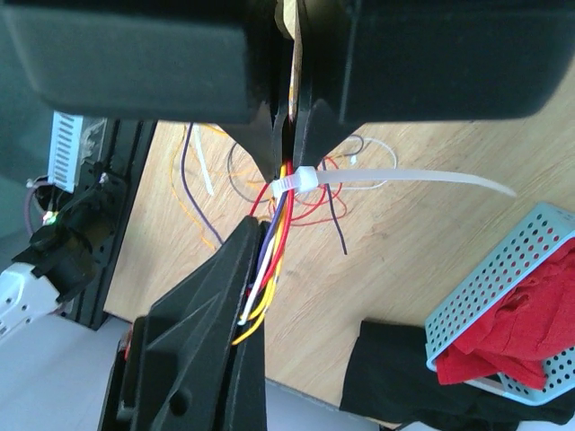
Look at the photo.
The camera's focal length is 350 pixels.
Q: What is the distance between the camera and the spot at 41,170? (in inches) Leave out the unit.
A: 20.5
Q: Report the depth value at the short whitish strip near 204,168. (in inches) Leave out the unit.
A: 19.2
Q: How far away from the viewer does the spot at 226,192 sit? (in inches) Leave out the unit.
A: 19.9
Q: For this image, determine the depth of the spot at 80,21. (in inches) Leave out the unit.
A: 1.1
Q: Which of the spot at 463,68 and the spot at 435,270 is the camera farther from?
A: spot at 435,270
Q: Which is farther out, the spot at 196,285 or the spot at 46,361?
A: spot at 46,361
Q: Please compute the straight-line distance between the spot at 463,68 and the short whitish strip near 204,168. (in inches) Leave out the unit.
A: 18.8
